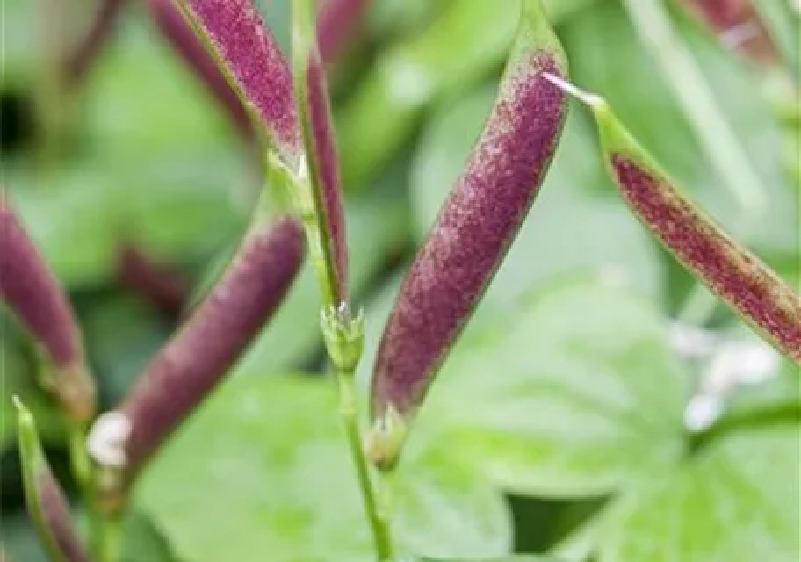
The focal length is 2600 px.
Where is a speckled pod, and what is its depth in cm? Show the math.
Pixel: (213, 336)
Edges: (125, 462), (297, 223)
Size in pixels = sqrt((297 - 125)^2 + (462 - 223)^2) = 294 px
Actual size ≈ 3.5 cm
Depth = focal length * actual size / size in pixels = 2600 * 3.5 / 294 = 31.0 cm
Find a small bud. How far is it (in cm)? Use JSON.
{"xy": [343, 336], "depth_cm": 26.9}
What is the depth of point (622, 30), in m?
0.426
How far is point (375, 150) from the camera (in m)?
0.429
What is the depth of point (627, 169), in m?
0.255
